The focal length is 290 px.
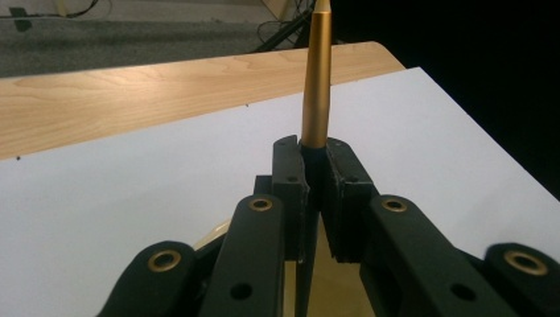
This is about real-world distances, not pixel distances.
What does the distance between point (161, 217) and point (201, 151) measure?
0.072 m

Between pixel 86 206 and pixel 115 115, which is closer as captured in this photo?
pixel 86 206

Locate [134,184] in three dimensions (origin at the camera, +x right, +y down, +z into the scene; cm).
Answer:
(-11.6, 2.0, 22.7)

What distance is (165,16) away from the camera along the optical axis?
1.509 metres

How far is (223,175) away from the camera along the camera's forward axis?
262 mm

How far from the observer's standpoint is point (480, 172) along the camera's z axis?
0.415 m

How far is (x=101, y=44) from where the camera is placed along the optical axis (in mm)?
1248

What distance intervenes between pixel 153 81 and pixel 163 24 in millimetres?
1370

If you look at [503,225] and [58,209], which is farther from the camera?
[503,225]

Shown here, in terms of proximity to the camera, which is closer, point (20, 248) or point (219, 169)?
point (20, 248)

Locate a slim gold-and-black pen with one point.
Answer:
(316, 85)

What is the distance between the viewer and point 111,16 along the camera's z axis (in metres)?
1.361

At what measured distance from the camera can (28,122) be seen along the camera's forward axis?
246mm

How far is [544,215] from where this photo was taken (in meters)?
0.407

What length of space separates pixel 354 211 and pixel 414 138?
36.9 centimetres

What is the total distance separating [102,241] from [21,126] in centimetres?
13.6

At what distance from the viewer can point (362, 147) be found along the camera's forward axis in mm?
354

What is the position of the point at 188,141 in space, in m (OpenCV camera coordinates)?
(-0.086, -0.016, 0.268)
